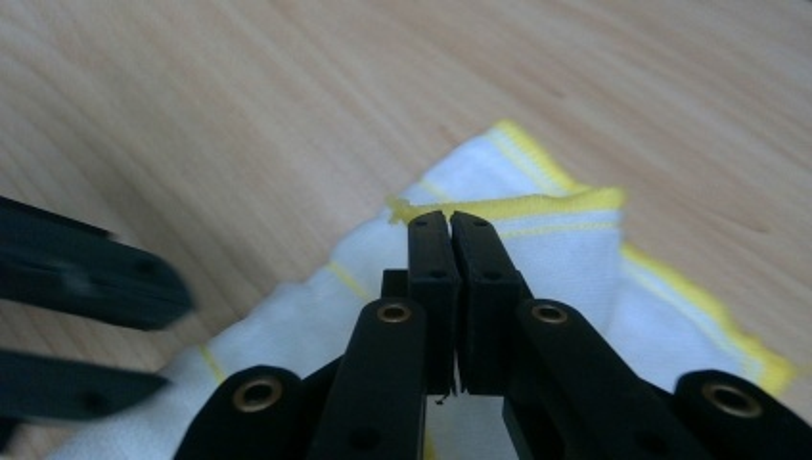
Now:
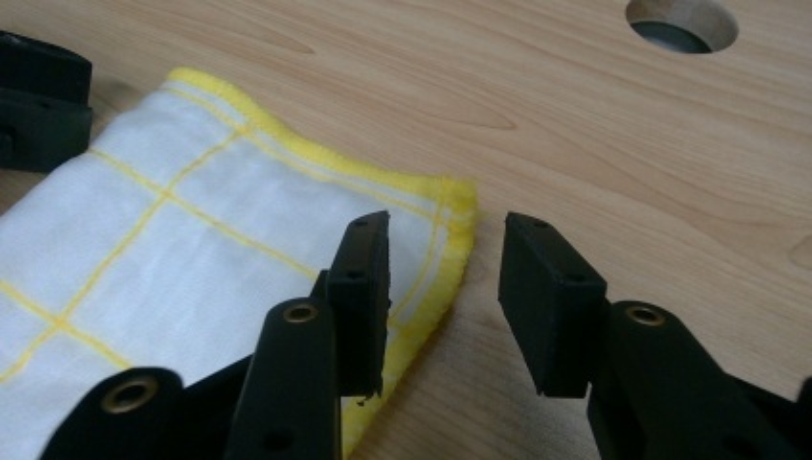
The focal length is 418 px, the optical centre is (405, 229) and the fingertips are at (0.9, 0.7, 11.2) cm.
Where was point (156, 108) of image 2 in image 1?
[468, 154]
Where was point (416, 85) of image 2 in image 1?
[667, 159]
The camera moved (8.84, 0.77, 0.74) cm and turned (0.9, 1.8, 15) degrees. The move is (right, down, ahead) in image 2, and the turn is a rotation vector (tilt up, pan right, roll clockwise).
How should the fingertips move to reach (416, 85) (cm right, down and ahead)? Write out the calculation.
Match in image 1: (667, 159)
Lens distortion: small
Without the rotation = (667, 159) rotated by (-0.9, -1.8, -15) degrees = (623, 105)
Disparity in x = 623 - 416 = 207 px
Pixels from centre = 623 - 405 = 218 px
Depth = (focal length · move right - pixels from centre · move ahead) / disparity = (418 · 8.84 - 218 · 0.74) / 207 = (3695.12 - 161.32) / 207 = 3533.8 / 207 = 17.1 cm
Right of the camera = (x - centre x) · depth / focal length = (416 - 405) · 17.1 / 418 = 0.5 cm
Down from the camera = (y - centre y) · depth / focal length = (85 - 229) · 17.1 / 418 = -5.9 cm
From the fingertips = (right, down, depth) - fingertips = (0.5, -5.9, 17.1) - (0.9, 0.7, 11.2) = (-0.4, -6.6, 5.9) cm
Between the fingers? no
